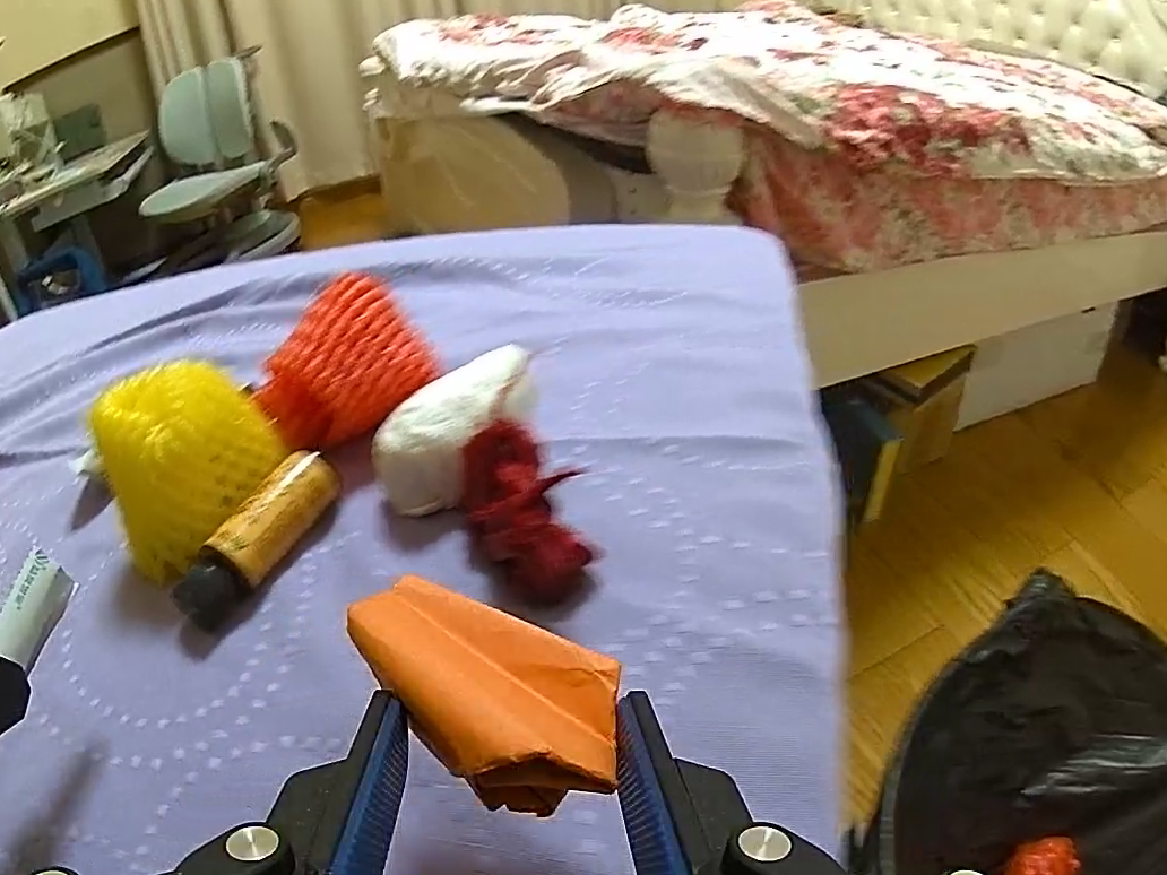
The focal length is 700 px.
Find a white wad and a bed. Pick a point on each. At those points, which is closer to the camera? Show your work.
White wad: pixel (449, 444), depth ~ 22.4 cm
Bed: pixel (850, 105), depth ~ 59.3 cm
Depths: 22.4 < 59.3
Closer to the camera: white wad
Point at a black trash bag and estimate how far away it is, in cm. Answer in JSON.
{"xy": [1088, 795], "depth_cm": 28.0}
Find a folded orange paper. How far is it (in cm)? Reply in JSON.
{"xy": [500, 693], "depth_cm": 11.2}
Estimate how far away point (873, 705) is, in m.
0.79
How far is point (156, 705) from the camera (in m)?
0.20
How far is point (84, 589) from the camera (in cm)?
24.3
